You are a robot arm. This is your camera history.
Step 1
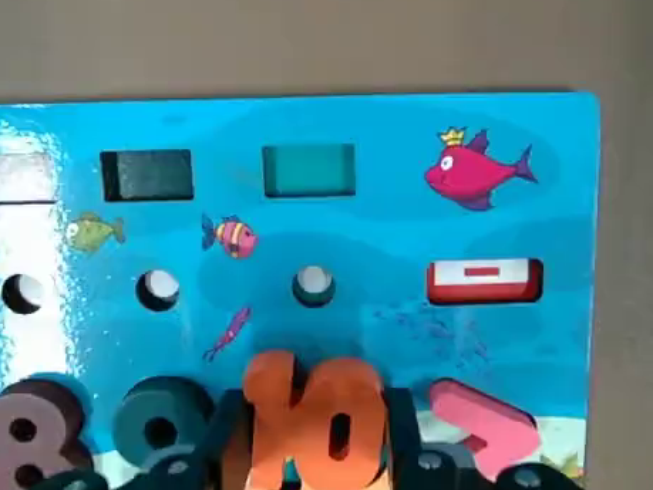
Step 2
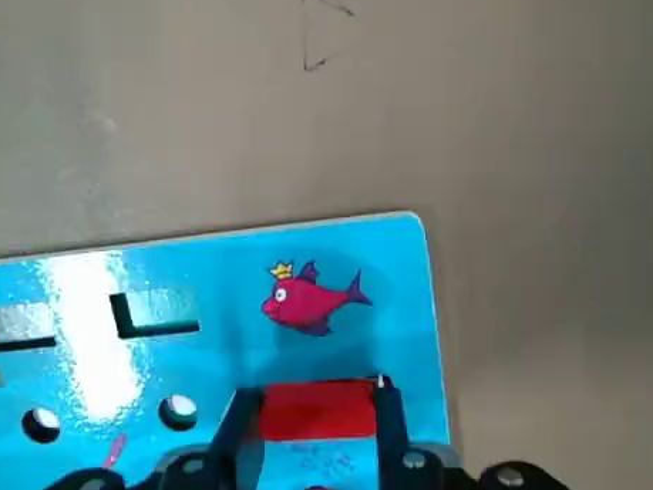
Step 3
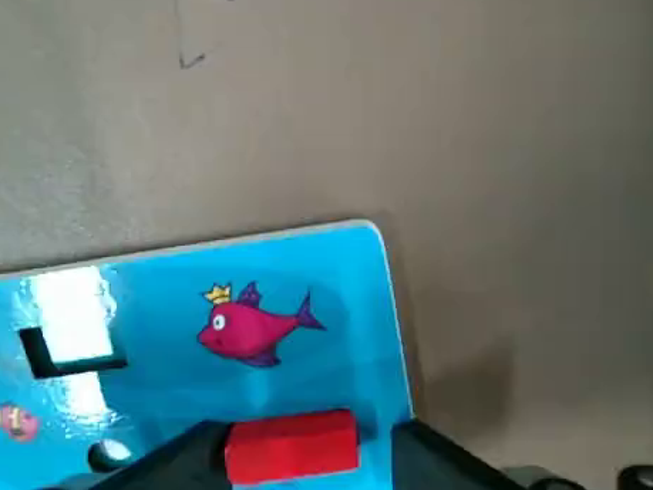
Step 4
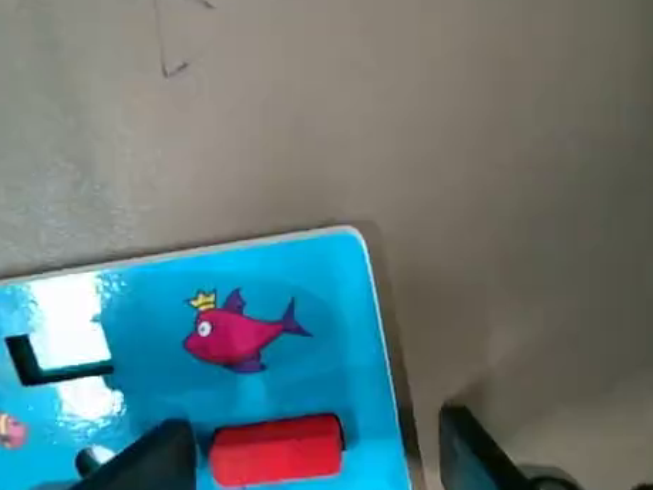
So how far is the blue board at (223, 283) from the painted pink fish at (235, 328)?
1.2 cm.
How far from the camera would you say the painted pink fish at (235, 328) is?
14.0 cm.
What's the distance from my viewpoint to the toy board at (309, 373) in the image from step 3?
14.1 cm.
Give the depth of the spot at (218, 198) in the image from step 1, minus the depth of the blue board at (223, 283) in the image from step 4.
2.1 cm.
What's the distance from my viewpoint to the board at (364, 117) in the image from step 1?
15.1 cm.
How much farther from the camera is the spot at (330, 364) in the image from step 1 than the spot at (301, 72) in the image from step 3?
2.8 cm.
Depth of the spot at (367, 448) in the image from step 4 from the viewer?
14.9 cm.
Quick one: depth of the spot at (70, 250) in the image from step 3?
13.9 cm.
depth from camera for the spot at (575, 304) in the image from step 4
13.5 cm.
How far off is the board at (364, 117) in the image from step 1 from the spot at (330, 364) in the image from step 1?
6.8 cm.
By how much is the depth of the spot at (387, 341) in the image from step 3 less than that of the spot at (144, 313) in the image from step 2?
2.9 cm.
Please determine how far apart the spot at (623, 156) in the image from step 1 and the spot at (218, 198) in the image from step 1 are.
11.7 cm.
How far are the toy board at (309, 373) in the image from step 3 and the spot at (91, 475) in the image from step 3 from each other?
6.7 cm.
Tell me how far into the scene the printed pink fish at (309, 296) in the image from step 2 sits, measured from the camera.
15.9 cm.
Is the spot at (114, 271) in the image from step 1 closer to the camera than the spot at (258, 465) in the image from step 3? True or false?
False.
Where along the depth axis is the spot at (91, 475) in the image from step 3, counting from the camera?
15.3 cm.
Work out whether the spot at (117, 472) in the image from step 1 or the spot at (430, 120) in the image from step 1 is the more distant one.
The spot at (117, 472) in the image from step 1.
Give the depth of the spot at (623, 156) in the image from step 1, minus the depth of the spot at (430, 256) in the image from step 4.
2.0 cm.
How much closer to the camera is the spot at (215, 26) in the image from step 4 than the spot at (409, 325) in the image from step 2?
3.8 cm.
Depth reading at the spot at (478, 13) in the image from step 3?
11.5 cm.
